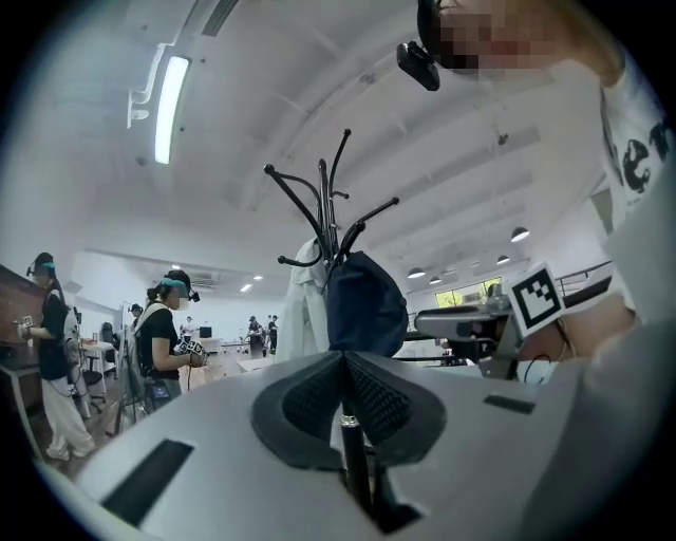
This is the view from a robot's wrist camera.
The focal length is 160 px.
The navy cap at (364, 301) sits 0.264 m from the camera.
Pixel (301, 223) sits 3.658 m from the camera.
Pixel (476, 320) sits 0.158 m from the camera.
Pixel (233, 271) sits 2.511 m from the camera.
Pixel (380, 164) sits 2.407 m from the camera.
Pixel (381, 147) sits 2.100 m from the camera.
